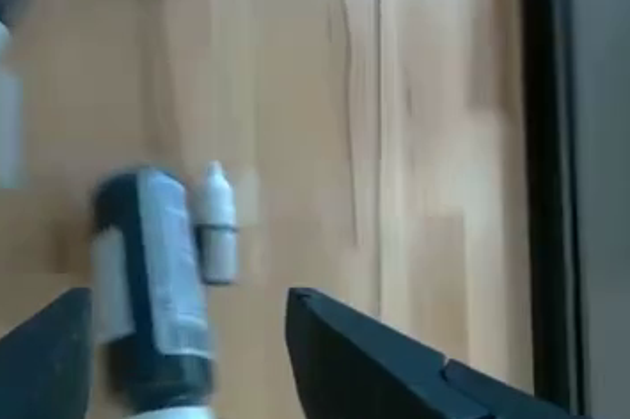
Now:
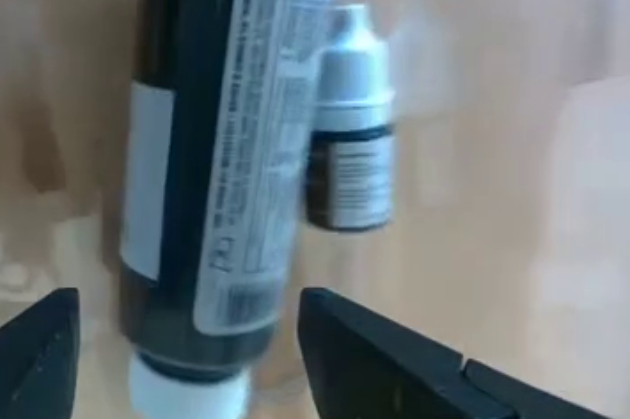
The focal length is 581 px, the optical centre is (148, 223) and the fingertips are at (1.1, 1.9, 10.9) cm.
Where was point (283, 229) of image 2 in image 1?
[194, 290]
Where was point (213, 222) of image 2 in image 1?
[154, 285]
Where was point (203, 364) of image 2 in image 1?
[173, 382]
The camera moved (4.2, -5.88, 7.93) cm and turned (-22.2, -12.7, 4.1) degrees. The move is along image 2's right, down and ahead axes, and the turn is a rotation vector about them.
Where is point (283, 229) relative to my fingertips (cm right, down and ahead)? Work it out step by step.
Match in image 1: (194, 290)
Lens distortion: small
With the camera's turn undone = (194, 290) rotated by (22.2, 12.7, -4.1) degrees = (330, 49)
Parallax in y = 49 - 229 = -180 px
Pixels from centre = 49 - 223 = -174 px
Depth = (focal length × move down - pixels from centre × move ahead) / parallax = (581 × (-5.88) - (-174) × 7.93) / (-180) = (-3416.28 - (-1379.82)) / (-180) = -2036.46 / (-180) = 11.3 cm
Right of the camera = (x - centre x) × depth / focal length = (283 - 148) × 11.3 / 581 = 2.6 cm
Down from the camera = (y - centre y) × depth / focal length = (229 - 223) × 11.3 / 581 = 0.1 cm
Offset = (right, down, depth) - fingertips = (2.6, 0.1, 11.3) - (1.1, 1.9, 10.9) = (1.5, -1.8, 0.4) cm
If I closed now, would that point be between the fingertips? maybe
